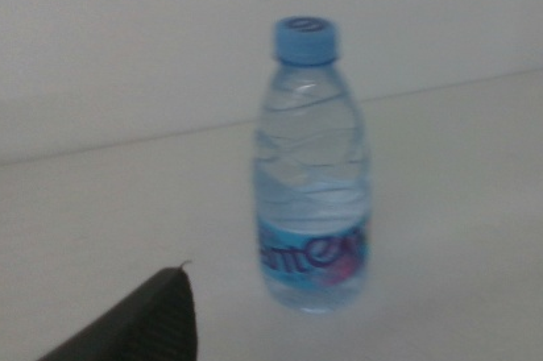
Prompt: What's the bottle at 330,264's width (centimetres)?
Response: ~6.2 centimetres

